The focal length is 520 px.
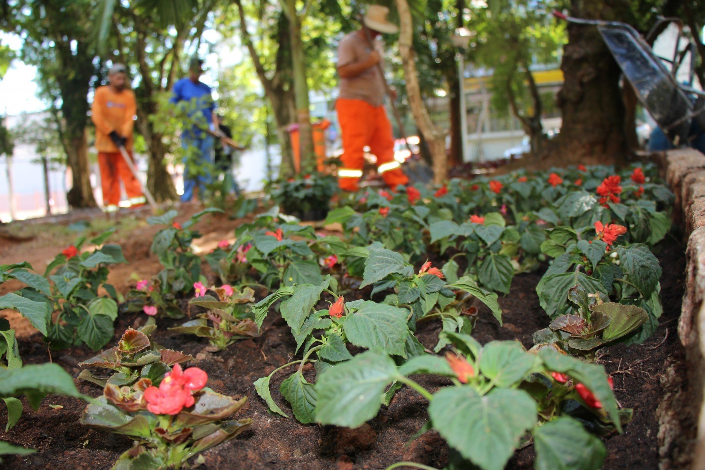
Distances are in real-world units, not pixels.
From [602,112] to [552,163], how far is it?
827mm

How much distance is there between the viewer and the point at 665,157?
15.7 feet

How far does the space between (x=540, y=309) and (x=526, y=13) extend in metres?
12.0

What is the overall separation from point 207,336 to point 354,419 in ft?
3.91

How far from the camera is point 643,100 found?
5.82 meters

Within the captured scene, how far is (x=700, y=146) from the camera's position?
6.19 metres

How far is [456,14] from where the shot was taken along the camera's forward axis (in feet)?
41.1

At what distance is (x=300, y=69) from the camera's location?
5.87 metres

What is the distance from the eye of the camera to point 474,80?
74.3 feet

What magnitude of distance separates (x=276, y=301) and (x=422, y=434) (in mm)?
933

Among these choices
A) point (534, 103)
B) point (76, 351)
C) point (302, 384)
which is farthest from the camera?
point (534, 103)

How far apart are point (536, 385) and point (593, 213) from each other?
130cm

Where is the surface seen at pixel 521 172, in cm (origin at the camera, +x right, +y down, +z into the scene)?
(139, -52, 437)

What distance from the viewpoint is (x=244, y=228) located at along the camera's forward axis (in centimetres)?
255

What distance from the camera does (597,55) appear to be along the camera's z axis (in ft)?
21.2

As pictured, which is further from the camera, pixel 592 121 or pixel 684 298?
pixel 592 121

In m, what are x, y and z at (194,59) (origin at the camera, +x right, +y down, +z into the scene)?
(-2.08, -2.30, 6.82)

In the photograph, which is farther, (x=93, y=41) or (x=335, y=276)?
(x=93, y=41)

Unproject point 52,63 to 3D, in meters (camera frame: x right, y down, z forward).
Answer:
(-5.84, -3.33, 9.97)

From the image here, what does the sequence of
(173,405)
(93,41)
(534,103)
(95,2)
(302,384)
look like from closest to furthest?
(173,405), (302,384), (93,41), (95,2), (534,103)

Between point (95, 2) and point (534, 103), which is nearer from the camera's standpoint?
point (95, 2)

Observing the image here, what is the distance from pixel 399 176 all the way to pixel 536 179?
2.37m

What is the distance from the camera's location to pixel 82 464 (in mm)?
1348
